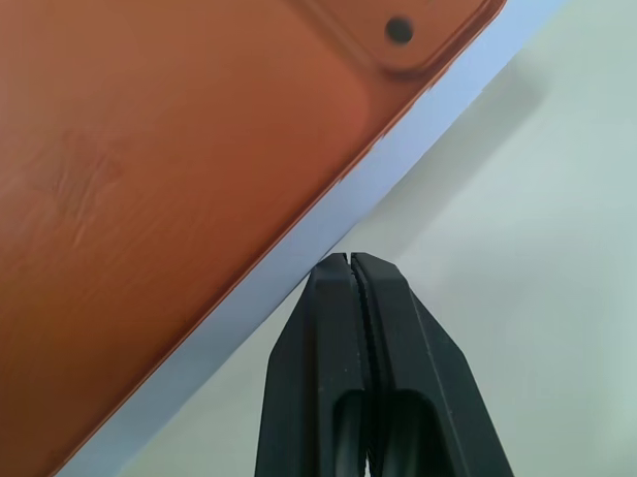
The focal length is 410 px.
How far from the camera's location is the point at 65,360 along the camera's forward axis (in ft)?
0.300

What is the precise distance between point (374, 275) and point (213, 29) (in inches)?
2.65

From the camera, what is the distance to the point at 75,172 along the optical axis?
8.8cm

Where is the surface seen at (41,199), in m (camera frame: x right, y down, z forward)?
(-0.060, -0.008, 0.086)

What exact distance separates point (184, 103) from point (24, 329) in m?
0.064

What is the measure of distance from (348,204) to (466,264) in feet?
0.238

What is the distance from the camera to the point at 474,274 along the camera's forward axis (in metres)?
0.144

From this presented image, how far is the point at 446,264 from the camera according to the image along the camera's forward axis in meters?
0.143

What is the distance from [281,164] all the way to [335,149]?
1.3 centimetres

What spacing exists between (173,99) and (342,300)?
5.9 cm

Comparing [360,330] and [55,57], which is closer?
[360,330]

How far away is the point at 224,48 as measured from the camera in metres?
0.094

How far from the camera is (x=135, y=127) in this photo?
0.295 ft

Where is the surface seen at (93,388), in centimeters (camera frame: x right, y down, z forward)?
(-4.9, 3.2, 8.7)

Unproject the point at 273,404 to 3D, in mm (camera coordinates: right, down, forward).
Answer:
(-7, 24, 60)

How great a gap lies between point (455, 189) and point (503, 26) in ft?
0.207

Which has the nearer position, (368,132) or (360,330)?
(360,330)

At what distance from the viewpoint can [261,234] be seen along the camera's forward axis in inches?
3.64

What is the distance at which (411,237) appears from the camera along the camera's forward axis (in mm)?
143

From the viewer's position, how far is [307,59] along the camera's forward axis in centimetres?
9.6
